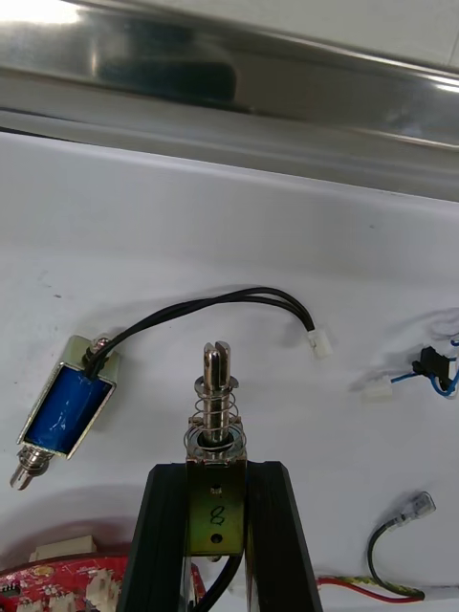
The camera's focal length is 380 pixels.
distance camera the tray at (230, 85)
5.7 centimetres
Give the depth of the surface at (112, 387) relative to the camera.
9.7 centimetres
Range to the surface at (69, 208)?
8.9 centimetres
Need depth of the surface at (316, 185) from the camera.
9.5 centimetres
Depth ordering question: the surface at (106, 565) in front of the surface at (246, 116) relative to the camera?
no
